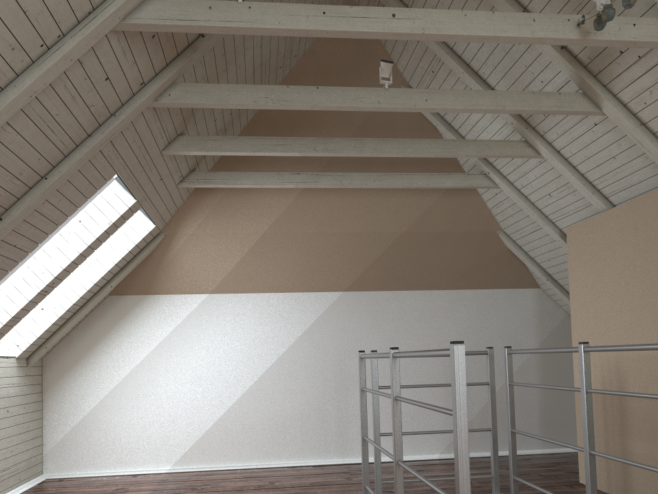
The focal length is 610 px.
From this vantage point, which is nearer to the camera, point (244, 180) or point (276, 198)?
point (244, 180)

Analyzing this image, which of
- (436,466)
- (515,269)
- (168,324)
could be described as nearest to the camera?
(436,466)

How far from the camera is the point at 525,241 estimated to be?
4.42 metres

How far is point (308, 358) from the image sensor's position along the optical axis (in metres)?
4.49

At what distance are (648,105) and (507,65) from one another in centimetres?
74

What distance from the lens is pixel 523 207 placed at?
400cm

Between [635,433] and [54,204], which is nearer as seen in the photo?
[54,204]

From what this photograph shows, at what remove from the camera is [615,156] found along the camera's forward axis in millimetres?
3077

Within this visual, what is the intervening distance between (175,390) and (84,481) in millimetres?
854

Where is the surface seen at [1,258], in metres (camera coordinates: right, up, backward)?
(-1.43, -0.05, -2.65)

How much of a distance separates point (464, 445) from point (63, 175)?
1.87 m

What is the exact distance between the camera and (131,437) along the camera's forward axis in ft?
13.9

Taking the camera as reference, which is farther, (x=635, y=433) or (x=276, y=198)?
(x=276, y=198)

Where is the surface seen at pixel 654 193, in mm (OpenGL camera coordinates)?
(1554, 248, -2939)

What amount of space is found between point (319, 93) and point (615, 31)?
116cm

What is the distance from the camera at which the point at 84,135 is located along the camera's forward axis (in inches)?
96.9

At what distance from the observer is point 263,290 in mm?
4540

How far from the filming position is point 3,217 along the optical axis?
2.39m

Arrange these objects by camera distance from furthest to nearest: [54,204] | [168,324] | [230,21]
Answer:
[168,324]
[54,204]
[230,21]

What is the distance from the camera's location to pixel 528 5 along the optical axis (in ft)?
9.18

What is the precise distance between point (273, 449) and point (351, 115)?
95.1 inches

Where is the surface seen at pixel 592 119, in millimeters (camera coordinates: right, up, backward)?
(1268, 604, -3006)

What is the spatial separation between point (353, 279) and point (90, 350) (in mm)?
1993
